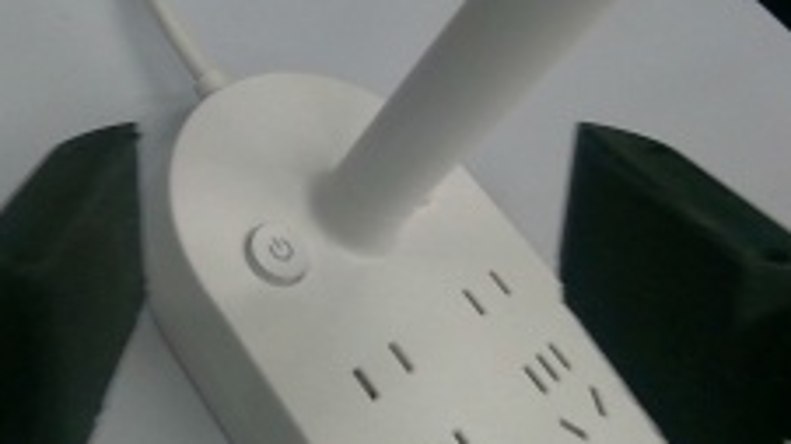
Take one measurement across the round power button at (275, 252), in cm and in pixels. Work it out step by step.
Physical size ≈ 1.5 cm
Edge pixels: (254, 231), (299, 276)
Size in pixels = √((299 - 254)² + (276 - 231)²) = 64 px
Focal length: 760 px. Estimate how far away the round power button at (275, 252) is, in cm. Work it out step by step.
Distance = focal length · physical size / size in pixels = 760 · 1.5 / 64 = 17.8 cm
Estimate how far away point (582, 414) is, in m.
0.193
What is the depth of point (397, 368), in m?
0.179
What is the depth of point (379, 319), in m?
0.185
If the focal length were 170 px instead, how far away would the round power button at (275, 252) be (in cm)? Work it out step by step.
Distance = focal length · physical size / size in pixels = 170 · 1.5 / 64 = 4.0 cm
